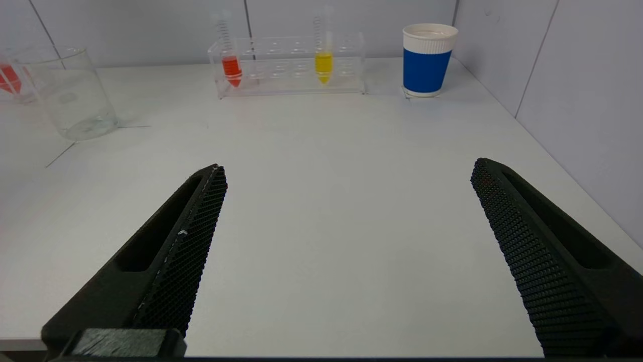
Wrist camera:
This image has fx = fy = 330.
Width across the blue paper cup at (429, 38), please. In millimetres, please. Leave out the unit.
63

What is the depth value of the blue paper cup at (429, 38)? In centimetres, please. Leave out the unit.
44.0

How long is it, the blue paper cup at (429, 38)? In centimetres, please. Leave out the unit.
10.7

